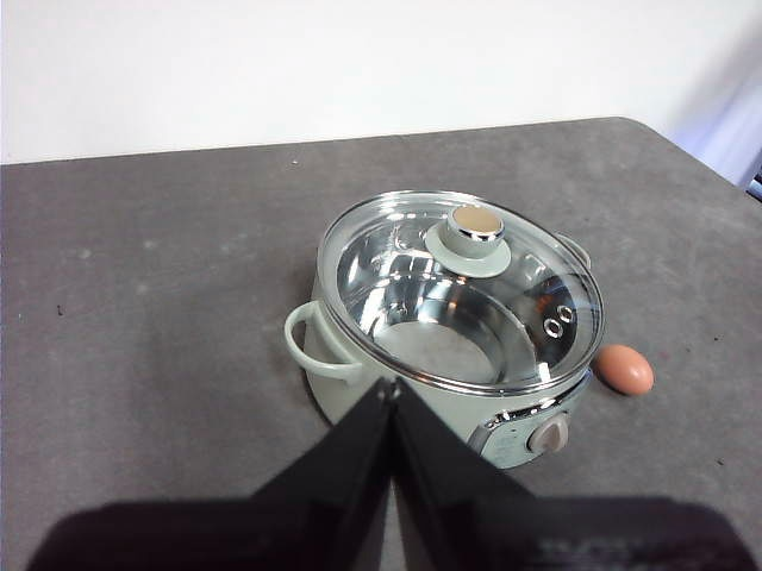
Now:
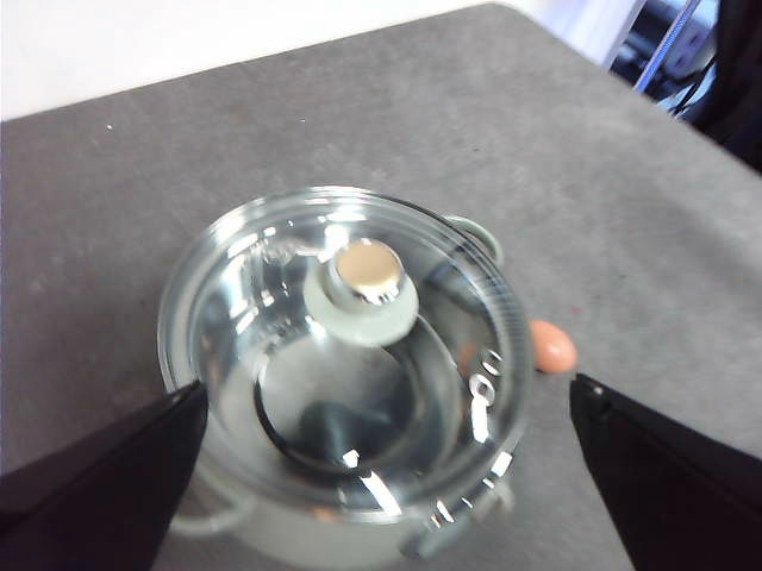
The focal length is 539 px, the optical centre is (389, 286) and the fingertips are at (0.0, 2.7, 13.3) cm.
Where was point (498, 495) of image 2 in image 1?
[557, 423]
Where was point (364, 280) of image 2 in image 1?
[471, 228]
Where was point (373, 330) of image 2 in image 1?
[472, 266]
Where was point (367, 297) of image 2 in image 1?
[471, 235]
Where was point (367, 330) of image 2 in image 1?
[467, 265]
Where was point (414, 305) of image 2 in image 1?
[506, 261]
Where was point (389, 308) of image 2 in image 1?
[486, 254]
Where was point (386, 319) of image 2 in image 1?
[482, 262]
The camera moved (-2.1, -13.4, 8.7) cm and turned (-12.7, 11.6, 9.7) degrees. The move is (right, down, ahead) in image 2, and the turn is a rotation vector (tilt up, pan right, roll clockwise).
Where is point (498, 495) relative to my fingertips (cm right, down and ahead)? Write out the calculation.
Same point in image 1: (557, 423)
Lens distortion: small
Without the rotation = (557, 423) rotated by (12.7, -11.6, -9.7) degrees = (450, 279)
Parallax in y = 279 - 495 = -216 px
Pixels from centre = 279 - 286 = -7 px
Depth = (focal length * move down - pixels from centre * move ahead) / parallax = (539 * (-13.4) - (-7) * 8.7) / (-216) = (-7222.6 - (-60.9)) / (-216) = -7161.7 / (-216) = 33.2 cm
Right of the camera = (x - centre x) * depth / focal length = (498 - 389) * 33.2 / 539 = 6.7 cm
Down from the camera = (y - centre y) * depth / focal length = (495 - 286) * 33.2 / 539 = 12.9 cm
Offset = (right, down, depth) - fingertips = (6.7, 12.9, 33.2) - (0.0, 2.7, 13.3) = (6.7, 10.2, 19.9) cm
Between the fingers? no
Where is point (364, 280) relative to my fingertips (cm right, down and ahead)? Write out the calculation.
Same point in image 1: (471, 228)
Lens distortion: small
Without the rotation = (471, 228) rotated by (12.7, -11.6, -9.7) degrees = (341, 99)
Parallax in y = 99 - 280 = -181 px
Pixels from centre = 99 - 286 = -187 px
Depth = (focal length * move down - pixels from centre * move ahead) / parallax = (539 * (-13.4) - (-187) * 8.7) / (-181) = (-7222.6 - (-1626.9)) / (-181) = -5595.7 / (-181) = 30.9 cm
Right of the camera = (x - centre x) * depth / focal length = (364 - 389) * 30.9 / 539 = -1.4 cm
Down from the camera = (y - centre y) * depth / focal length = (280 - 286) * 30.9 / 539 = -0.3 cm
Offset = (right, down, depth) - fingertips = (-1.4, -0.3, 30.9) - (0.0, 2.7, 13.3) = (-1.4, -3.0, 17.6) cm
Between the fingers? no
